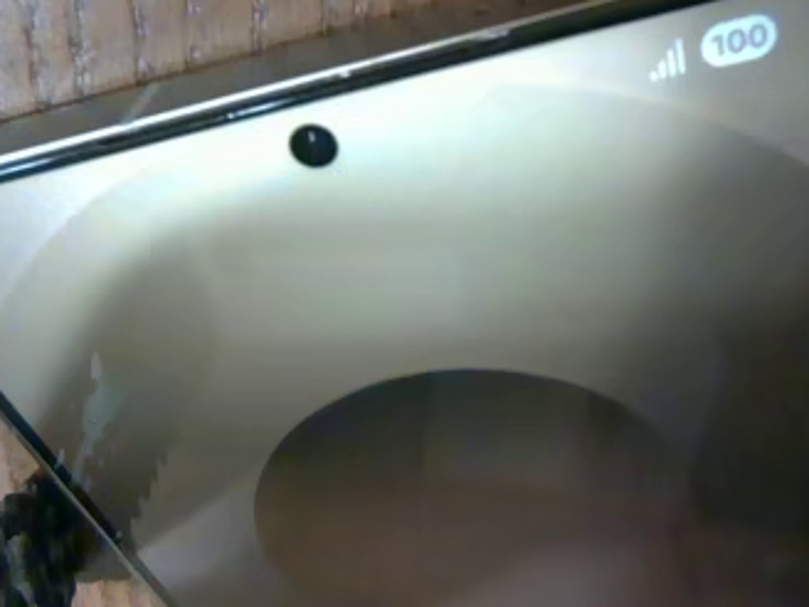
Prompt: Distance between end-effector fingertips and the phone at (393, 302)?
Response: ~39 mm

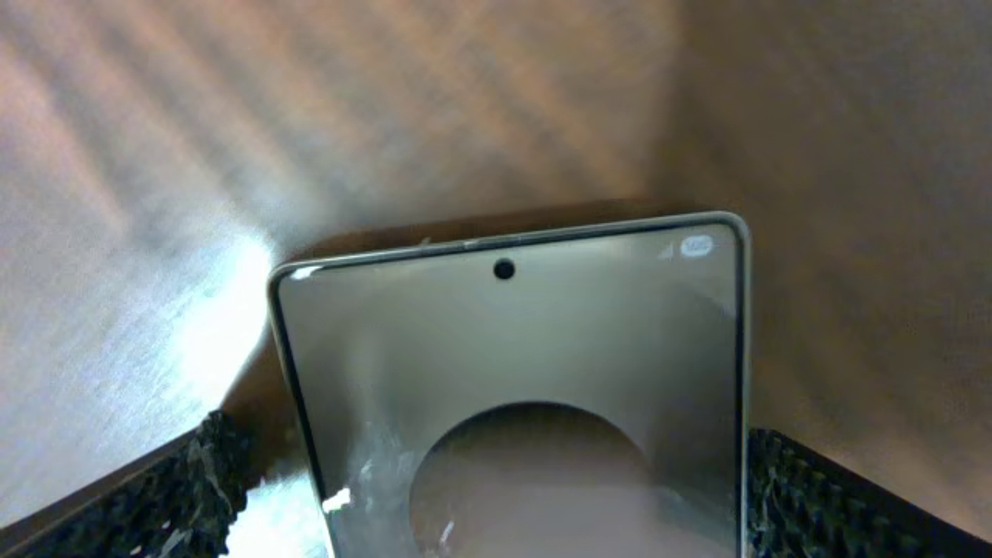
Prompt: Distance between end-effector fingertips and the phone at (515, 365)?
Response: ~19 mm

